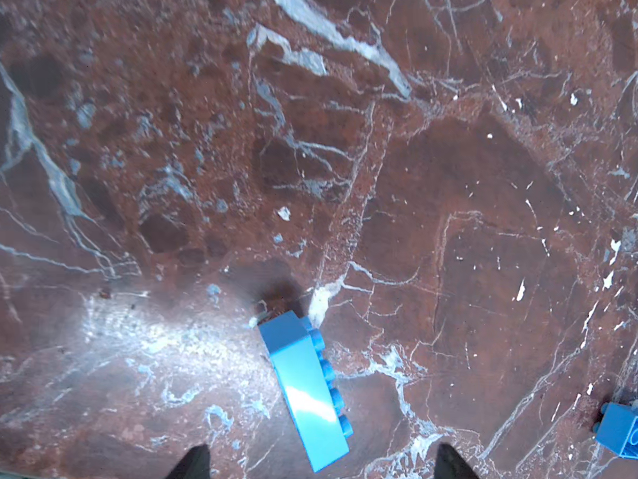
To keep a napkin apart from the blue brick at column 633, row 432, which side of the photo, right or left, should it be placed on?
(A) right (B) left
B
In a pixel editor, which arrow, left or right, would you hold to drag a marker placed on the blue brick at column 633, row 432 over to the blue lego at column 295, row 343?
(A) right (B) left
B
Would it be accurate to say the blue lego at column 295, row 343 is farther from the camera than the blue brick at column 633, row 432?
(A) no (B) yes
A
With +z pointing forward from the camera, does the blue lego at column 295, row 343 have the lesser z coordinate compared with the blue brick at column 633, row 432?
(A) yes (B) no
A
